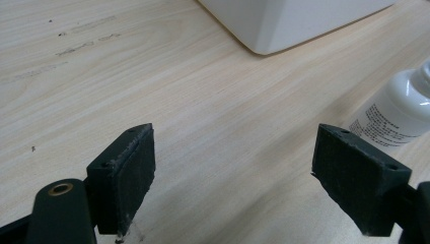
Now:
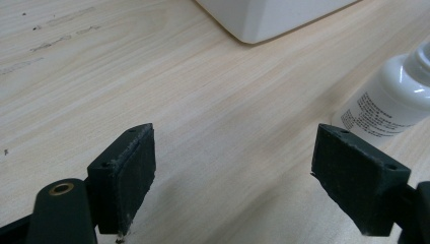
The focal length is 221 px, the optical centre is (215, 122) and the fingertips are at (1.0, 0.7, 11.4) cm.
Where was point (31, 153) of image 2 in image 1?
[56, 150]
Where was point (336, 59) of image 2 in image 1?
[344, 71]
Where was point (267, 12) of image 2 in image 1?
[280, 26]
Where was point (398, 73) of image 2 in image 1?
[405, 86]
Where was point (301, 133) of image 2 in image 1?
[311, 141]
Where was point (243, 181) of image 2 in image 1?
[254, 184]
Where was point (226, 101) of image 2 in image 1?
[239, 108]
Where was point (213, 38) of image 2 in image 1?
[227, 48]
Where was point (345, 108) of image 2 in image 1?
[353, 118]
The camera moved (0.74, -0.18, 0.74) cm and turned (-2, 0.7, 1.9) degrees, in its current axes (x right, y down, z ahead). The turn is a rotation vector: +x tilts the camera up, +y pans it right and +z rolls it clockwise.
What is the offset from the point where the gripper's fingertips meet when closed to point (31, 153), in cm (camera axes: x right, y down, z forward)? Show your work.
Same point in image 1: (56, 150)
Lens distortion: small
Corrected for the turn = (56, 150) rotated by (2, -0.7, -1.9) degrees = (53, 148)
Shift in x = 53 − 31 = 22 px
Pixels from centre = 53 − 215 = -162 px
Depth = (focal length × move right − pixels from centre × move ahead) / shift = (221 × 0.74 − (-162) × 0.74) / 22 = (163.54 − (-119.88)) / 22 = 283.42 / 22 = 12.9 cm
Right of the camera = (x − centre x) × depth / focal length = (31 − 215) × 12.9 / 221 = -10.7 cm
Down from the camera = (y − centre y) × depth / focal length = (153 − 122) × 12.9 / 221 = 1.8 cm
Offset = (right, down, depth) − fingertips = (-10.7, 1.8, 12.9) − (1.0, 0.7, 11.4) = (-11.7, 1.1, 1.5) cm
Between the fingers? no
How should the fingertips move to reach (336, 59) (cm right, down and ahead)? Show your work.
Same point in image 1: (344, 71)
Lens distortion: small
Corrected for the turn = (344, 71) rotated by (2, -0.7, -1.9) degrees = (340, 59)
Shift in x = 340 − 336 = 4 px, too small to triangulate
Depth by eye ≈ 17.8 cm
Right of the camera = (x − centre x) × depth / focal length = (336 − 215) × 17.8 / 221 = 9.7 cm
Down from the camera = (y − centre y) × depth / focal length = (59 − 122) × 17.8 / 221 = -5.1 cm
Offset = (right, down, depth) − fingertips = (9.7, -5.1, 17.8) − (1.0, 0.7, 11.4) = (8.7, -5.8, 6.4) cm
Between the fingers? no
